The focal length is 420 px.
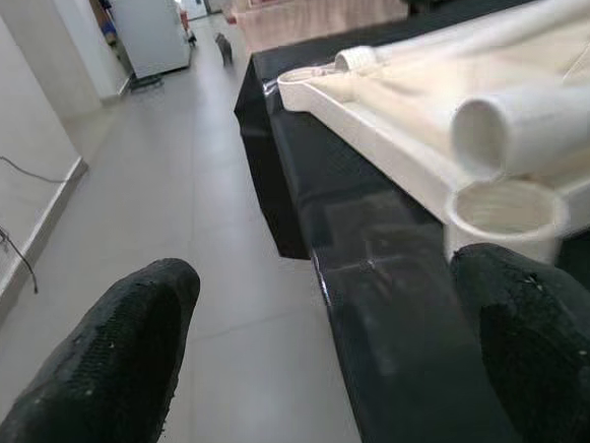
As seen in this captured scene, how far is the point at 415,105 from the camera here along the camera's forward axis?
376mm

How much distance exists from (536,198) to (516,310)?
142 mm

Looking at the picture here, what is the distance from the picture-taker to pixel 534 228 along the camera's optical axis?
18.8 cm

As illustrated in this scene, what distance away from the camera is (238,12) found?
124.4cm

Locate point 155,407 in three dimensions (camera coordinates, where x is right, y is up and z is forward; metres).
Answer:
(-0.025, -0.034, 0.074)

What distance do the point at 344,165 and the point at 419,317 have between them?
0.17m

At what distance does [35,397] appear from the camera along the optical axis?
0.191 ft

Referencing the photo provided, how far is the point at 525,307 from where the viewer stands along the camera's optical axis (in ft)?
0.23

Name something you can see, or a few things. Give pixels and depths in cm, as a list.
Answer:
- empty corner socket (503, 210): 19.9 cm

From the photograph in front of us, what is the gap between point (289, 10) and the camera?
3.993 ft

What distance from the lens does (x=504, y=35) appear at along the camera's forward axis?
398 mm

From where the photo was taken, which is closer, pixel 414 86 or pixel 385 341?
pixel 385 341

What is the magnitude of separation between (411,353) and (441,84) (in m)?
0.28

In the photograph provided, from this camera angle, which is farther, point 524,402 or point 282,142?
point 282,142

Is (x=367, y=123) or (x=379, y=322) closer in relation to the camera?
(x=379, y=322)

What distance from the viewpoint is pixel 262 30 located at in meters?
1.24

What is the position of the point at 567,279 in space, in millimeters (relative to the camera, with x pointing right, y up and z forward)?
(49, -10, 72)

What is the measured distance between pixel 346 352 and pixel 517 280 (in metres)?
0.14
